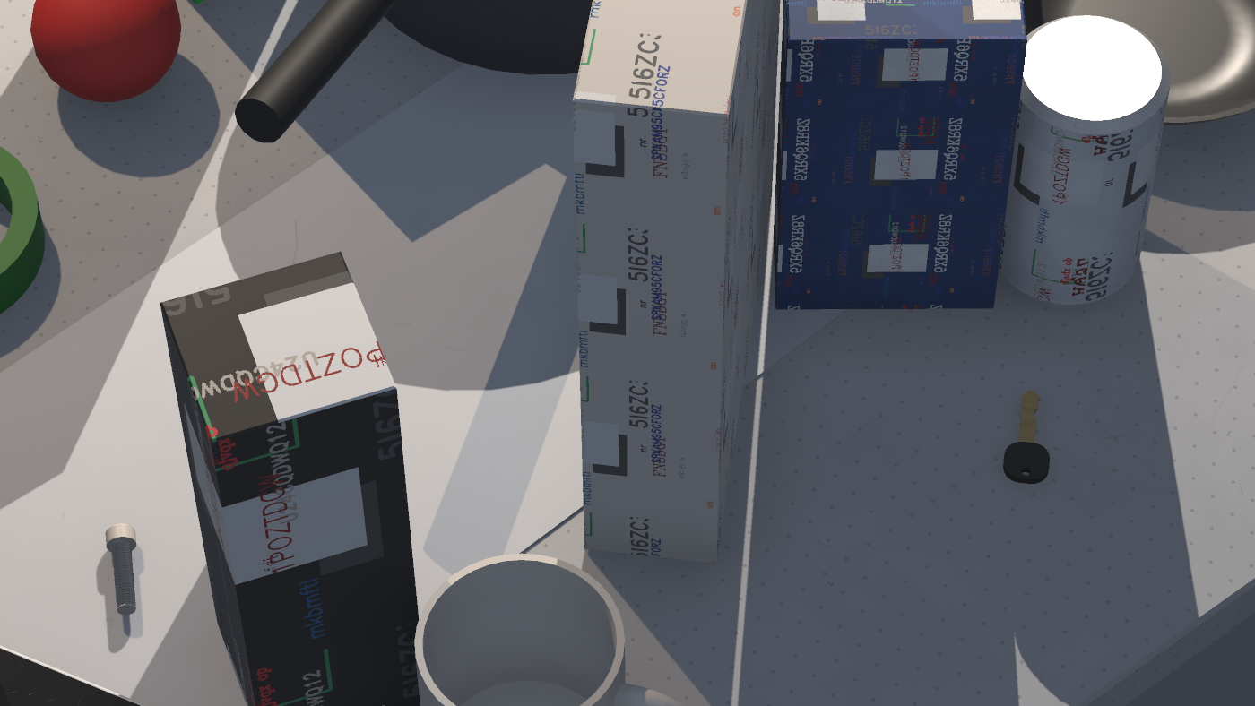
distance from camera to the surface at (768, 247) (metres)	1.6
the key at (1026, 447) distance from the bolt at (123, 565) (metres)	0.4
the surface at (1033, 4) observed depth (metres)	1.6
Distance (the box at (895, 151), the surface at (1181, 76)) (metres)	0.2
